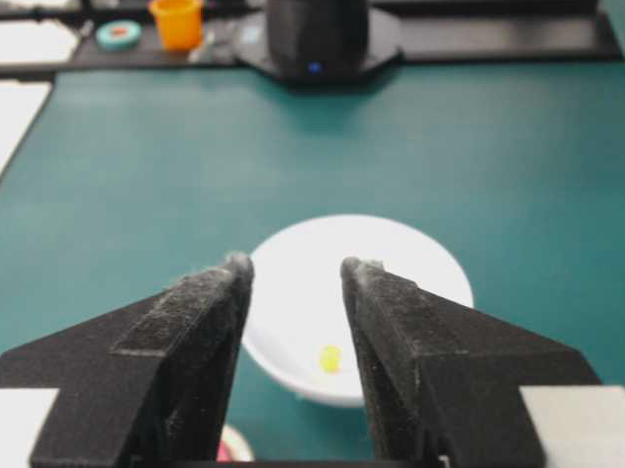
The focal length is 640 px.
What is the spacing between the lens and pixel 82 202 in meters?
0.599

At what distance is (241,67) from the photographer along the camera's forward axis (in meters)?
0.793

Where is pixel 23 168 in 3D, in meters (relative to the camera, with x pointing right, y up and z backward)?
(-0.290, 0.066, -0.643)

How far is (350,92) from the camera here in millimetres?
739

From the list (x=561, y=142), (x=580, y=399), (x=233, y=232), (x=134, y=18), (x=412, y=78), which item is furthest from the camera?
(x=134, y=18)

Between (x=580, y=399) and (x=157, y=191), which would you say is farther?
(x=157, y=191)

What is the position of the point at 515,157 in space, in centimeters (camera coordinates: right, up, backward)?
(20.1, 7.6, -63.9)

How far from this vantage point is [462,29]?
85.3cm

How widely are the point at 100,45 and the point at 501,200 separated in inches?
21.87

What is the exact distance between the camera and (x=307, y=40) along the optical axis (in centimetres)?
73.2

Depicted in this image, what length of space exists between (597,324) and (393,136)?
28.3 centimetres

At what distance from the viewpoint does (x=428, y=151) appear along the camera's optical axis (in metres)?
0.648

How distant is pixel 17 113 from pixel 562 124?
1.960ft

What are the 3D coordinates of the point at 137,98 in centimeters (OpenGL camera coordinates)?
(-20.0, 15.6, -73.9)

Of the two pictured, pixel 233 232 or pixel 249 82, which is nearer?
pixel 233 232

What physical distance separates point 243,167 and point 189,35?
278mm

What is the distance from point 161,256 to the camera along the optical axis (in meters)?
0.545

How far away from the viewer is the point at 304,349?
17.66 inches

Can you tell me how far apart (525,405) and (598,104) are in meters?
0.714

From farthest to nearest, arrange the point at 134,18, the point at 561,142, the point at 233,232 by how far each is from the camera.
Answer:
the point at 134,18 > the point at 561,142 > the point at 233,232

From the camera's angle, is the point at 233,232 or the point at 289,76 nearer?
the point at 233,232

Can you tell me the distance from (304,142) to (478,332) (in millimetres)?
576

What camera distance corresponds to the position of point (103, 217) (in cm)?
58.3
